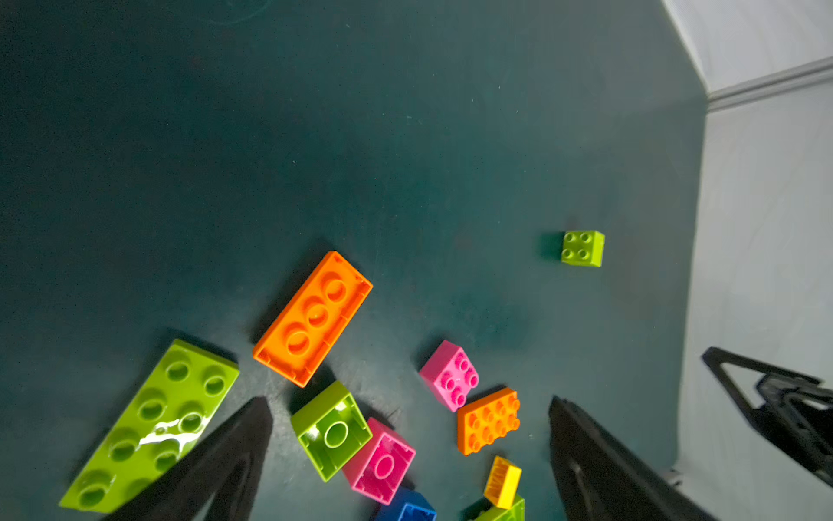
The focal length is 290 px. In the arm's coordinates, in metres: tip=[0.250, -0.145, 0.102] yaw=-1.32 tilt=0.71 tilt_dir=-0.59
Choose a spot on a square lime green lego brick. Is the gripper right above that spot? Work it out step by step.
Square lime green lego brick: pixel (331, 429)
Going straight down, the gripper lands at: (329, 343)
Offset right in the image ≈ -0.003 m
Offset up in the image ≈ -0.041 m
Image right, in the arm's axes = (cos(yaw), sin(yaw)) = (cos(-1.32), sin(-1.32)) = (0.248, -0.969)
Image up, in the arm's axes = (-sin(yaw), cos(yaw)) = (0.969, 0.248)
Move = offset right × image right + offset up × image up = -0.003 × (0.248, -0.969) + (-0.041) × (0.969, 0.248) = (-0.040, -0.007) m
Goal = tip + move = (0.250, -0.145) + (-0.040, -0.007) = (0.210, -0.152) m
Length of the move = √((-0.040)² + (-0.007)²) = 0.041 m
Lined up (within 0.02 m)? 0.041 ≥ 0.02, so no
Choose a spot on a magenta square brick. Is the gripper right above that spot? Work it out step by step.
Magenta square brick: pixel (374, 471)
Going straight down, the gripper lands at: (329, 343)
Offset right in the image ≈ 0.019 m
Offset up in the image ≈ -0.069 m
Image right, in the arm's axes = (cos(yaw), sin(yaw)) = (cos(-1.32), sin(-1.32)) = (0.248, -0.969)
Image up, in the arm's axes = (-sin(yaw), cos(yaw)) = (0.969, 0.248)
Move = offset right × image right + offset up × image up = 0.019 × (0.248, -0.969) + (-0.069) × (0.969, 0.248) = (-0.062, -0.036) m
Goal = tip + move = (0.250, -0.145) + (-0.062, -0.036) = (0.188, -0.181) m
Length of the move = √((-0.062)² + (-0.036)²) = 0.072 m
Lined up (within 0.02 m)? 0.072 ≥ 0.02, so no
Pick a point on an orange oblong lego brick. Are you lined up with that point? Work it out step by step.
Orange oblong lego brick: pixel (302, 335)
Going straight down, the gripper lands at: (329, 343)
Offset right in the image ≈ -0.018 m
Offset up in the image ≈ 0.010 m
Image right, in the arm's axes = (cos(yaw), sin(yaw)) = (cos(-1.32), sin(-1.32)) = (0.248, -0.969)
Image up, in the arm's axes = (-sin(yaw), cos(yaw)) = (0.969, 0.248)
Move = offset right × image right + offset up × image up = -0.018 × (0.248, -0.969) + 0.010 × (0.969, 0.248) = (0.005, 0.020) m
Goal = tip + move = (0.250, -0.145) + (0.005, 0.020) = (0.255, -0.125) m
Length of the move = √(0.005² + 0.020²) = 0.021 m
Lined up (within 0.02 m)? 0.021 ≥ 0.02, so no
